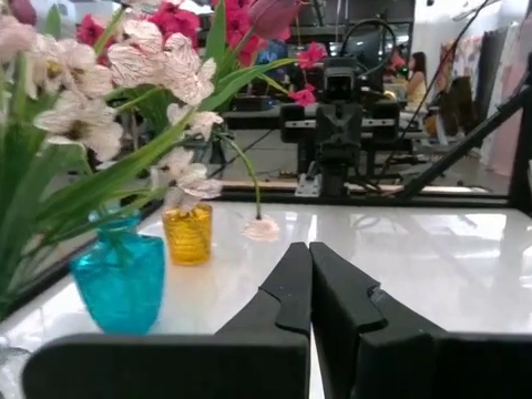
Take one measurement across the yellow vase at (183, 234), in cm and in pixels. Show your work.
Real span ≈ 6.5 cm
Edge pixels: (165, 234), (211, 234)
Span in pixels = 211 - 165 = 46 px
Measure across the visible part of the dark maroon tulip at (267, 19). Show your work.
Real span ≈ 3.9 cm
Edge pixels: (251, 19), (294, 19)
Span in pixels = 294 - 251 = 43 px
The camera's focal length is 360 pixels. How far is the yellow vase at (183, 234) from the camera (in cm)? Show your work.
Depth = focal length * real span / span in pixels = 360 * 6.5 / 46 = 50.9 cm
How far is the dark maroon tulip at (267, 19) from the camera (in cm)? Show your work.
Depth = focal length * real span / span in pixels = 360 * 3.9 / 43 = 32.7 cm
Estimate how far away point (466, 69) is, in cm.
361.8
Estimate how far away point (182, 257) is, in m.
0.513
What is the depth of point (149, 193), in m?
0.219
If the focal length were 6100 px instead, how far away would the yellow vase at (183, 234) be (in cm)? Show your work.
Depth = focal length * real span / span in pixels = 6100 * 6.5 / 46 = 862.0 cm
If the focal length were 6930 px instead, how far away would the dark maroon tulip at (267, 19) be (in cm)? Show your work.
Depth = focal length * real span / span in pixels = 6930 * 3.9 / 43 = 628.5 cm
